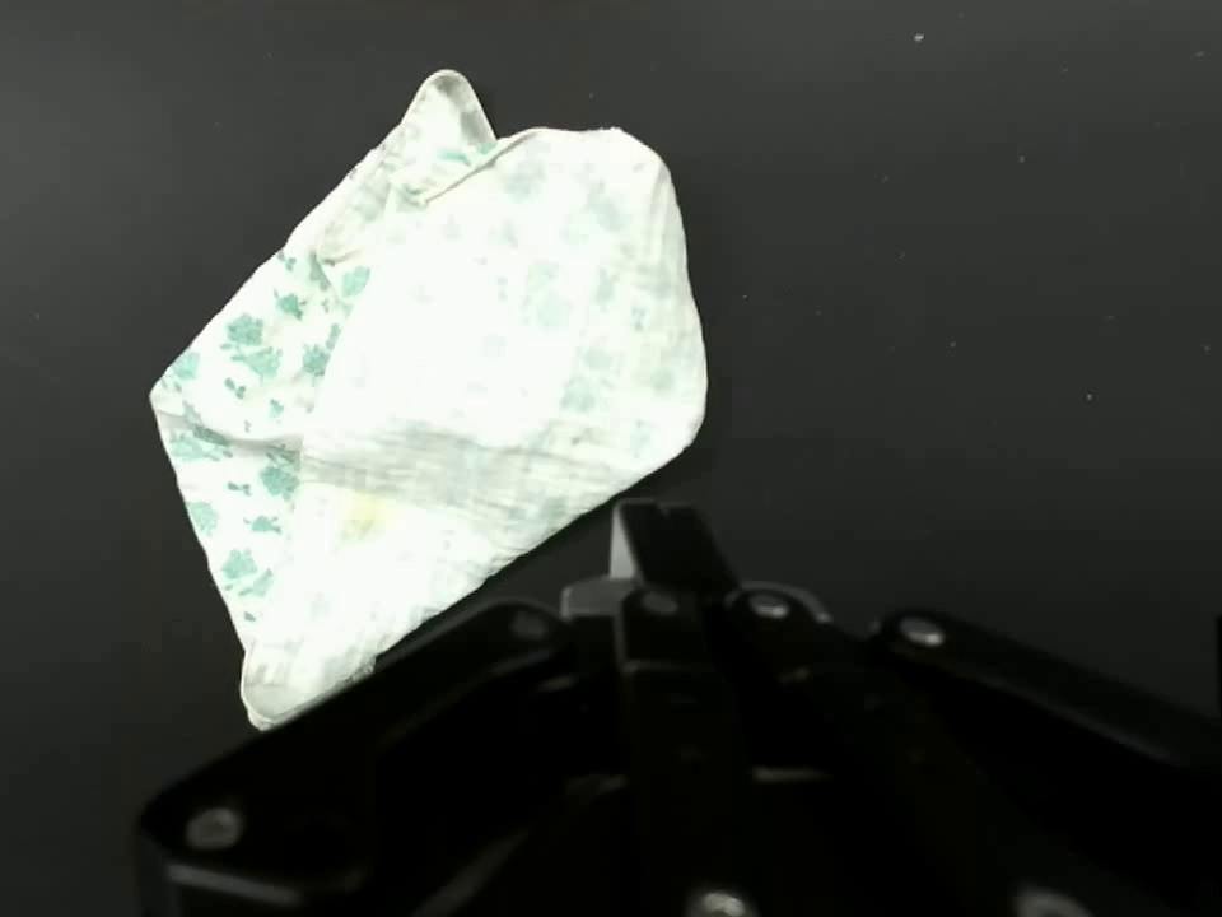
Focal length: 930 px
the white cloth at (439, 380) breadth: 15 centimeters
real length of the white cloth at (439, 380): 23 centimeters
